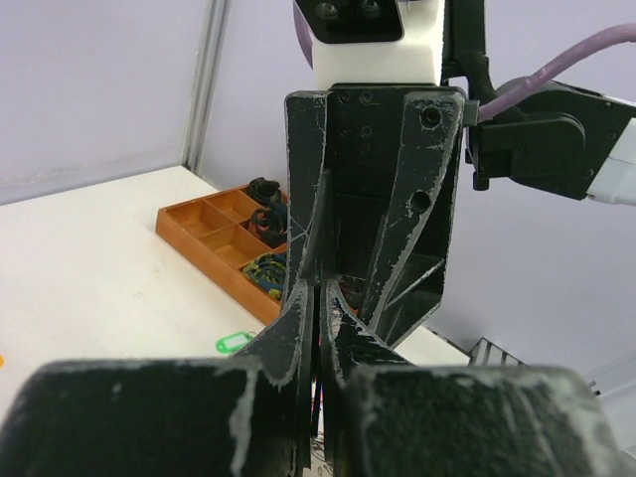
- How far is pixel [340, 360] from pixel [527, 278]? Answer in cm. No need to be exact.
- Approximately 66 cm.
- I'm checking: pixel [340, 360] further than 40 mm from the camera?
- Yes.
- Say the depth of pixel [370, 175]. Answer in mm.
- Approximately 180 mm.
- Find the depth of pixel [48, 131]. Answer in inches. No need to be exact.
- Approximately 24 in.
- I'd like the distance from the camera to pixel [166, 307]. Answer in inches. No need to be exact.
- Approximately 21 in.
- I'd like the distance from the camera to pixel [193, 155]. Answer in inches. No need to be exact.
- Approximately 35 in.
